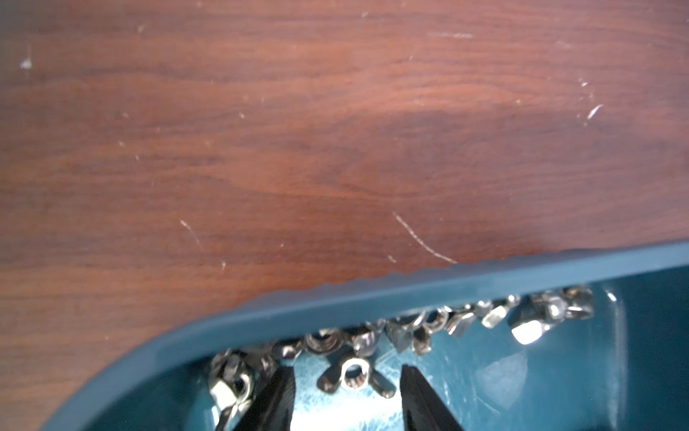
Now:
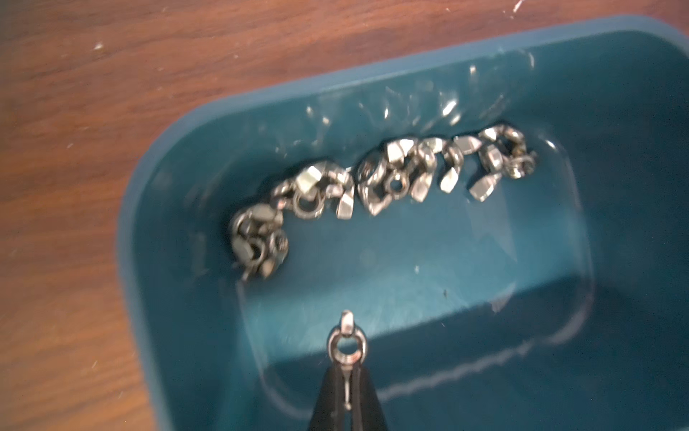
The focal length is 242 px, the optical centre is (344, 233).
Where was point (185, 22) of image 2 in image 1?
[173, 53]
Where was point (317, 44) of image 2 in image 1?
[355, 117]
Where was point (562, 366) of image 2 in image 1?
out of view
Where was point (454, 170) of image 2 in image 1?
[503, 309]
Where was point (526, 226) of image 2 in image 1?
[564, 372]
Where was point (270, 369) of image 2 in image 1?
out of view
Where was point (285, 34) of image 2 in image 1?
[315, 96]
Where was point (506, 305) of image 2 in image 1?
out of view
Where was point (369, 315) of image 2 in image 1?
out of view
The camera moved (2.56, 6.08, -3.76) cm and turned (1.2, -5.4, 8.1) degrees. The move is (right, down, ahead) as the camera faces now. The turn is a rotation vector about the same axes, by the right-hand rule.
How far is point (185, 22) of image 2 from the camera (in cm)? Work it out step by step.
Match in image 1: (173, 53)
Lens distortion: small, but non-square pixels can throw off triangulation
Estimated depth: about 14.2 cm
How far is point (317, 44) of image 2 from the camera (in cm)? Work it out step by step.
Match in image 1: (355, 117)
Lens distortion: small, but non-square pixels can throw off triangulation
Estimated depth: about 14.9 cm
